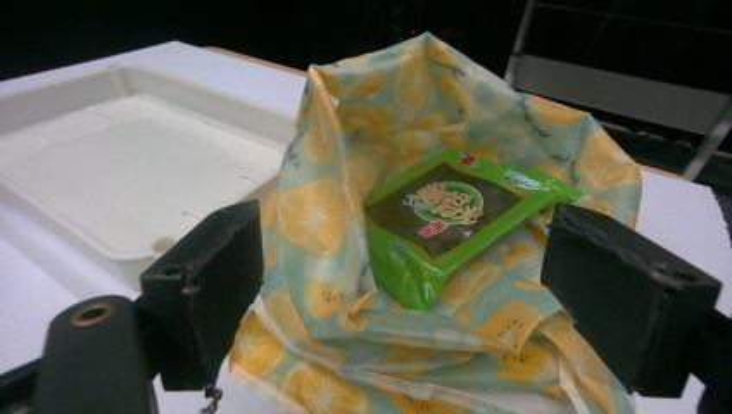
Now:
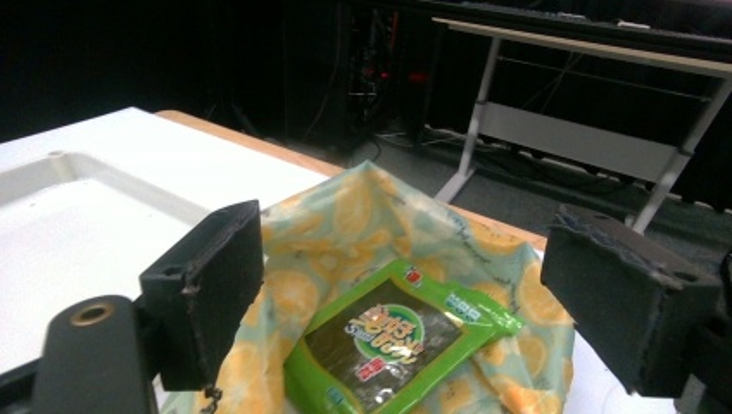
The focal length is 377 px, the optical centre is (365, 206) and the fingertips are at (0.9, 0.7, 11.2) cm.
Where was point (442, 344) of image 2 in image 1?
[502, 208]
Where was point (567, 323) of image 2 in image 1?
[633, 183]
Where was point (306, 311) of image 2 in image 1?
[365, 183]
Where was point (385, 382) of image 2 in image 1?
[447, 237]
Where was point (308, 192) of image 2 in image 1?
[371, 53]
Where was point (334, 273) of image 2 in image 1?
[388, 159]
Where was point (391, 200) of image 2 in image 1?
[450, 73]
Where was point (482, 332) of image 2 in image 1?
[542, 196]
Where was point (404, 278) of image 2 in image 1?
[459, 161]
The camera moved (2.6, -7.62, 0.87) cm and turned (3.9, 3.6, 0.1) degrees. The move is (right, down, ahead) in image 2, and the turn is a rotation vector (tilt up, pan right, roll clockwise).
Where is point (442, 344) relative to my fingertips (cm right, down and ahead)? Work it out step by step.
In image 1: (502, 208)
Lens distortion: small
Without the rotation = (502, 208) rotated by (-3.9, -3.6, -0.1) degrees = (476, 233)
Disparity in y = 233 − 344 = -111 px
Pixels from centre = 233 − 206 = 27 px
Depth = (focal length × move down − pixels from centre × move ahead) ÷ disparity = (377 × (-7.62) − 27 × 0.87) ÷ (-111) = (-2872.74 − 23.49) ÷ (-111) = -2896.23 ÷ (-111) = 26.1 cm
Right of the camera = (x − centre x) × depth ÷ focal length = (442 − 365) × 26.1 ÷ 377 = 5.3 cm
Down from the camera = (y − centre y) × depth ÷ focal length = (344 − 206) × 26.1 ÷ 377 = 9.6 cm
From the fingertips = (right, down, depth) − fingertips = (5.3, 9.6, 26.1) − (0.9, 0.7, 11.2) = (4.4, 8.9, 14.9) cm
Between the fingers? no
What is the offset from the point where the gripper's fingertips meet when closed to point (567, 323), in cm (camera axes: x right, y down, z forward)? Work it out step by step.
In image 1: (633, 183)
Lens distortion: small
Without the rotation = (633, 183) rotated by (-3.9, -3.6, -0.1) degrees = (598, 209)
Disparity in y = 209 − 323 = -114 px
Pixels from centre = 209 − 206 = 3 px
Depth = (focal length × move down − pixels from centre × move ahead) ÷ disparity = (377 × (-7.62) − 3 × 0.87) ÷ (-114) = (-2872.74 − 2.61) ÷ (-114) = -2875.35 ÷ (-114) = 25.2 cm
Right of the camera = (x − centre x) × depth ÷ focal length = (567 − 365) × 25.2 ÷ 377 = 13.5 cm
Down from the camera = (y − centre y) × depth ÷ focal length = (323 − 206) × 25.2 ÷ 377 = 7.8 cm
From the fingertips = (right, down, depth) − fingertips = (13.5, 7.8, 25.2) − (0.9, 0.7, 11.2) = (12.6, 7.1, 14.0) cm
Between the fingers? no
